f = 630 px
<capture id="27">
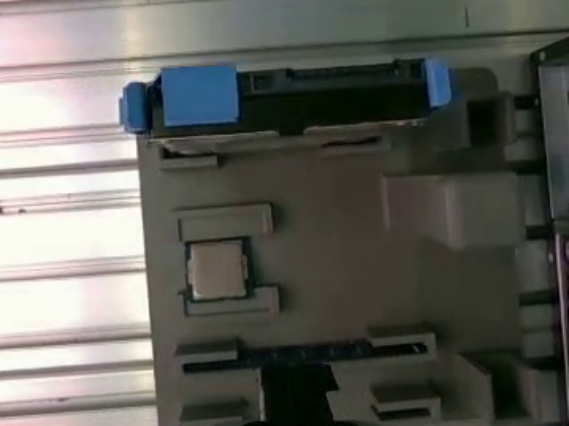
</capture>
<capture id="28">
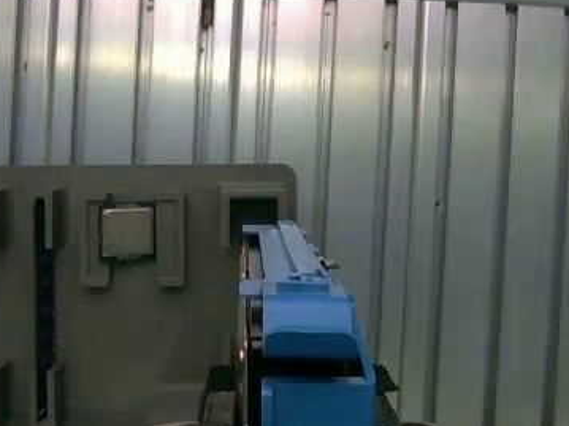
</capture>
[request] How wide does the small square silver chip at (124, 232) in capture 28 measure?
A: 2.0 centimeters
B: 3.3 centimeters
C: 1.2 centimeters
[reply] B
